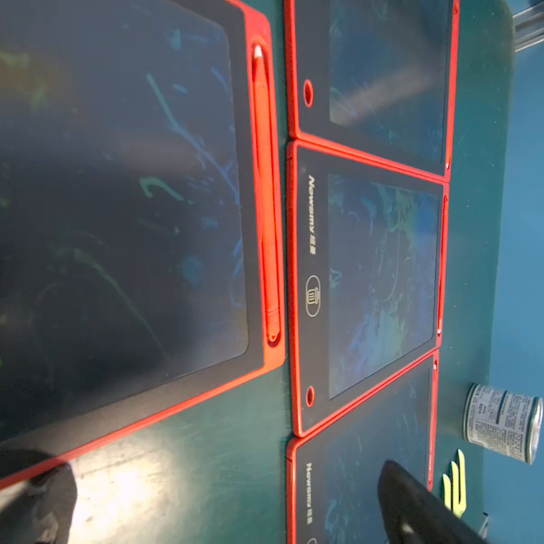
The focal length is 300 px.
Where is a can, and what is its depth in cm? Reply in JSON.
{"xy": [502, 414], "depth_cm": 35.4}
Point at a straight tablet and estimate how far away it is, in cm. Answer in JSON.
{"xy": [40, 274], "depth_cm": 8.5}
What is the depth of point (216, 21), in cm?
11.4
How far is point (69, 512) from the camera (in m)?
0.087
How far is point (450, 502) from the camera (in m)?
0.359
